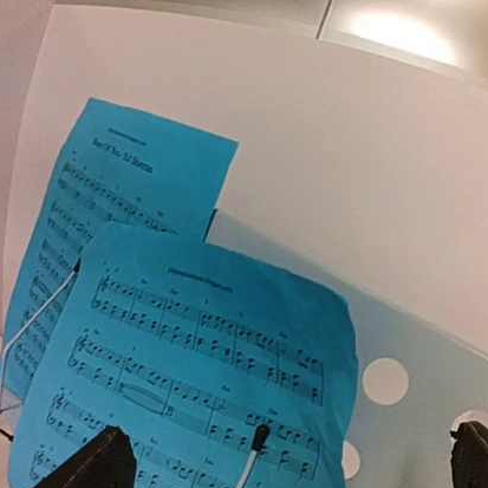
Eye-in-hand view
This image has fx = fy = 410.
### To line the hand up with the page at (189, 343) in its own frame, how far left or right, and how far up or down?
2.1 in to the left, 2.0 in down

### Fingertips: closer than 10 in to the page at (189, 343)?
Yes

